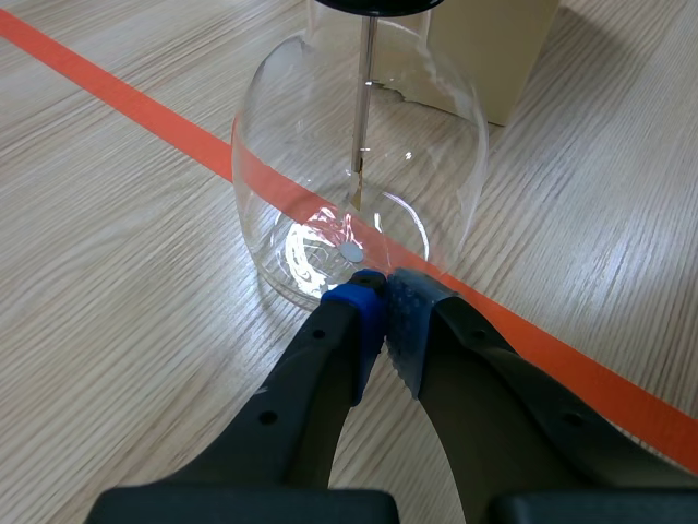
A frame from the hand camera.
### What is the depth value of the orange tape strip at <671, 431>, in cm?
16.2 cm

